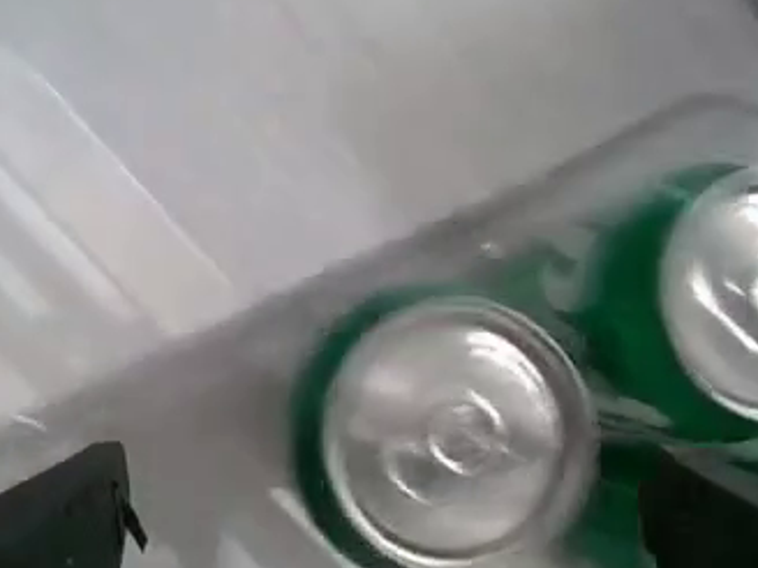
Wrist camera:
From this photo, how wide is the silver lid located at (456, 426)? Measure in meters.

0.056 meters

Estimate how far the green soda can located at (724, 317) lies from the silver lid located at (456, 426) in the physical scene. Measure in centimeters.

6.4 centimeters

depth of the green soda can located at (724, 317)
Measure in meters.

0.160 meters

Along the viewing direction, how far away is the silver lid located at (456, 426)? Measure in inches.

5.9 inches

